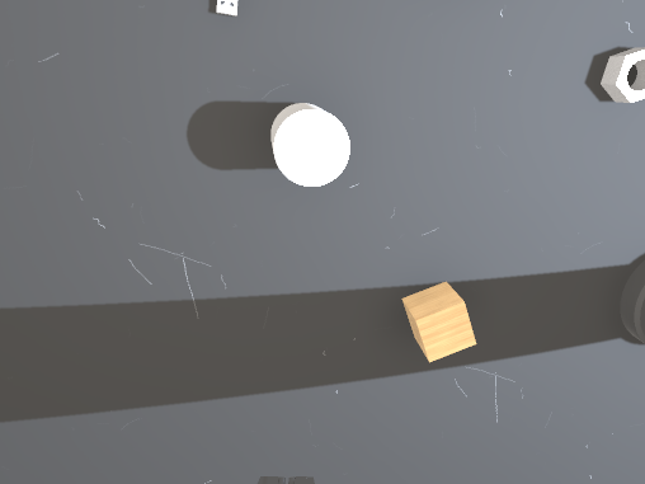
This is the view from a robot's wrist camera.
What's the depth of the cylinder at pixel x=309, y=145 in this frame?

Roughly 28.3 cm.

Which one is less deep in the scene, the block at pixel x=439, y=322 or pixel x=555, y=416?

It's the block at pixel x=439, y=322.

From this vantage point, how far off is the nut at pixel x=644, y=78?

About 35.0 cm from the camera.

Which is the far one, pixel x=126, y=477 or pixel x=235, y=186?

It would be pixel x=126, y=477.

Depth to pixel x=615, y=52, please.

The depth is 35.0 cm.

How far does pixel x=164, y=103 lie from the point of view of this shot?

32.6 cm, roughly.

what is distance of pixel x=150, y=5 to the camera

I'd say 30.8 cm.

